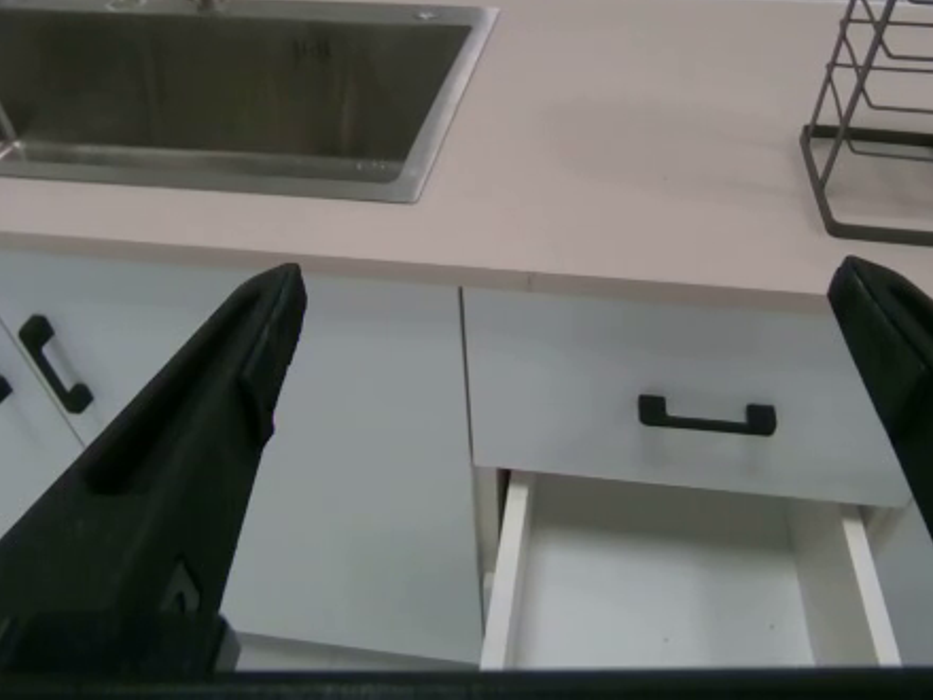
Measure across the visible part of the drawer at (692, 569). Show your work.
Physical size ≈ 32.5 cm
Edges: (494, 571), (873, 569)
Size in pixels = √((873 − 494)² + (571 − 569)²) = 379 px
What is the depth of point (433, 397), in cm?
55.0
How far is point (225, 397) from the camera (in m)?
0.096
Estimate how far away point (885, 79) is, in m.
0.699
